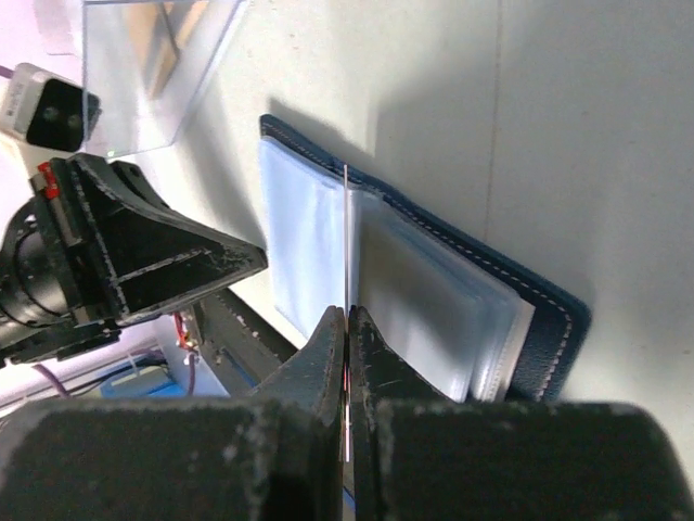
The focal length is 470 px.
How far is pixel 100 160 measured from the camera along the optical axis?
275mm

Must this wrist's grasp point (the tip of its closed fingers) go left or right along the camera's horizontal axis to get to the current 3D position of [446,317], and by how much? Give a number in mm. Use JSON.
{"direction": "right", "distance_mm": 28}

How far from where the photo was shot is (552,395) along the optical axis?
12.1cm

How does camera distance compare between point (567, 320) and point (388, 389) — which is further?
point (567, 320)

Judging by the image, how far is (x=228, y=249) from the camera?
26.1 centimetres

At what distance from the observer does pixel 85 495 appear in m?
0.031

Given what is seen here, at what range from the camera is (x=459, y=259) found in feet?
0.430

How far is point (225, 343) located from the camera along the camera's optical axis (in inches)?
15.97

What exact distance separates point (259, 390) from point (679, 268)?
0.270 feet

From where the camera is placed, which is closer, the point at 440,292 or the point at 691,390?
the point at 691,390

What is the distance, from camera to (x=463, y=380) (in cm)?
13.5

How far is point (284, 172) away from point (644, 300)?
0.134 meters

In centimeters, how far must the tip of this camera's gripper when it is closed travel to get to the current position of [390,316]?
1.9

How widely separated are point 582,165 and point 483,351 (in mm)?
55

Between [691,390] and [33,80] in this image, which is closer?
[691,390]

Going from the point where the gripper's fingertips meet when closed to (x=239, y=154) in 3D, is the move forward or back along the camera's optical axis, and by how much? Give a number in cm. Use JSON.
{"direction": "forward", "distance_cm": 10.7}

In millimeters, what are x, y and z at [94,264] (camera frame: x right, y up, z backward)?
(-140, -2, -258)

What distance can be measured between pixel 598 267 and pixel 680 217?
0.020m

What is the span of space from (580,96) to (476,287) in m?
0.053

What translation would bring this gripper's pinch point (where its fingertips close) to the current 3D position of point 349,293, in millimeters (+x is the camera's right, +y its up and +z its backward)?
(1, 5, -25)

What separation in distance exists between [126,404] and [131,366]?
89.4cm

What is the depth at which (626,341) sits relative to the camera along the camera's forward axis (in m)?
0.101

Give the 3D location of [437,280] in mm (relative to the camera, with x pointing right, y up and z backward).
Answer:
(26, -6, -134)

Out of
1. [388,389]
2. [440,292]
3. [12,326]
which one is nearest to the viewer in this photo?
[388,389]

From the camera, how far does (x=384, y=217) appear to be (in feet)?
0.496

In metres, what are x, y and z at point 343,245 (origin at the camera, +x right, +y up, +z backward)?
(-0.001, 0.005, -0.168)

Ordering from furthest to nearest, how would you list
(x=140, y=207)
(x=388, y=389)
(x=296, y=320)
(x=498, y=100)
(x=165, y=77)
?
(x=165, y=77)
(x=140, y=207)
(x=296, y=320)
(x=498, y=100)
(x=388, y=389)
